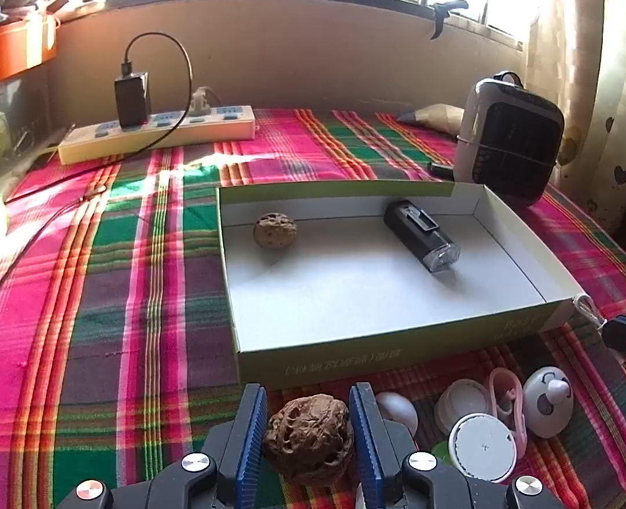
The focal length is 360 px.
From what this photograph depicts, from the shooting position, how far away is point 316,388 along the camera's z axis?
0.171m

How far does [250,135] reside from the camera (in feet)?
1.372

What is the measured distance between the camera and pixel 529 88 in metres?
0.516

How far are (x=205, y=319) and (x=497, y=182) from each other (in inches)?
12.67

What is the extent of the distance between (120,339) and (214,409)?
0.243ft

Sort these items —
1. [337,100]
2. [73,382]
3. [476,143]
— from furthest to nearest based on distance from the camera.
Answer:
[337,100] > [476,143] > [73,382]

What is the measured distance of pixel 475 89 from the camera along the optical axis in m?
0.315

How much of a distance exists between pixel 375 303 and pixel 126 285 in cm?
16.4

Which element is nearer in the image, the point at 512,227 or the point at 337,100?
the point at 512,227

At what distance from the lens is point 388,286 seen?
23.4 centimetres

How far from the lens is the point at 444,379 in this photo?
181 millimetres

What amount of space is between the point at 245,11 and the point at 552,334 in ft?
1.987

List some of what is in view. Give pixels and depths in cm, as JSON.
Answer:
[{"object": "plaid-covered counter", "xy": [74, 326], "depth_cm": 18.2}, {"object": "shallow green box", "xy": [335, 361], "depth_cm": 16.3}, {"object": "large walnut", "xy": [309, 446], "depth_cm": 8.9}, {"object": "black flashlight", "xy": [421, 235], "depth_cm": 25.5}, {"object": "power strip", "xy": [158, 132], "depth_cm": 38.2}, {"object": "smaller walnut", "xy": [275, 229], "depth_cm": 23.4}]

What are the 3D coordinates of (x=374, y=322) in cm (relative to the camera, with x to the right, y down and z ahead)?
(3.7, 4.0, 20.8)

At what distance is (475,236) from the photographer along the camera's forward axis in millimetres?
298

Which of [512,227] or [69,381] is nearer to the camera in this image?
[69,381]

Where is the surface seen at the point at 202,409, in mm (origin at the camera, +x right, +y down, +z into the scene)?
(-54, 73, 154)

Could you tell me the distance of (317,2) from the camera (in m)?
0.496
